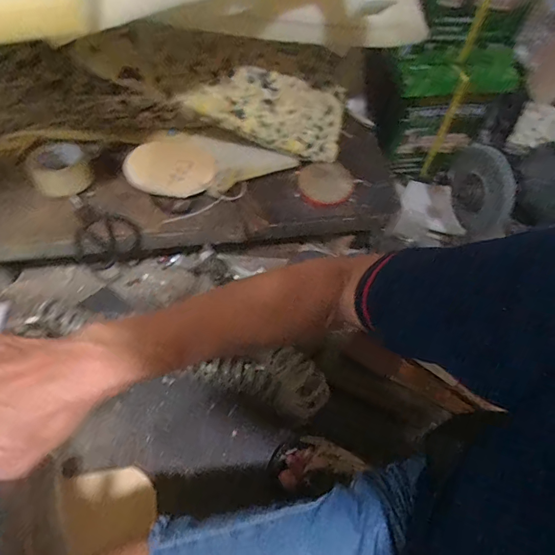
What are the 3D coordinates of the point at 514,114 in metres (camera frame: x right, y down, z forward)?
(0.571, -0.393, 0.981)

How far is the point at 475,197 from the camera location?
797mm

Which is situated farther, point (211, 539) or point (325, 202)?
point (325, 202)

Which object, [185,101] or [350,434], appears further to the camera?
[350,434]

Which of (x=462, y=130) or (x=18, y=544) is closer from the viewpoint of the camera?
(x=18, y=544)

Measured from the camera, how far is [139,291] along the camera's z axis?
2.761 ft

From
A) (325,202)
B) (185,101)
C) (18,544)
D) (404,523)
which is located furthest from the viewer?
(325,202)

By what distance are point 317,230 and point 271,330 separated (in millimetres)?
474

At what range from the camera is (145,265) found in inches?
34.16

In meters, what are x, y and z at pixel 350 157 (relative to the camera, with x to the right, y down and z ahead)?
(0.152, -0.248, 0.845)

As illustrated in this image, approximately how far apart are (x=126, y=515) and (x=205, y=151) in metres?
0.633

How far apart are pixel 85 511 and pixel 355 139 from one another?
788 millimetres

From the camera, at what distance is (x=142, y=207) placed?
726 mm

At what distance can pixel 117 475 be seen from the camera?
25.45 inches

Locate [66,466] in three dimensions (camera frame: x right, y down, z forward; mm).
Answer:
(-342, 306, 661)

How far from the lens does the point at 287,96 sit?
760 mm

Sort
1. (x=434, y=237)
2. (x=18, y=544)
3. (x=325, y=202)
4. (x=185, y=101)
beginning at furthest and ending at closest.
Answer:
(x=434, y=237) > (x=325, y=202) > (x=185, y=101) > (x=18, y=544)

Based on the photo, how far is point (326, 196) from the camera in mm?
750

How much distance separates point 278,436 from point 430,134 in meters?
0.734

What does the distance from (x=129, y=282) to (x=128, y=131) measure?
0.300 m

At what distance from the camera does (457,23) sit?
78.5cm

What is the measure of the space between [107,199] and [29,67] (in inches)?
9.15

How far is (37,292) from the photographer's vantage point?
0.823 m
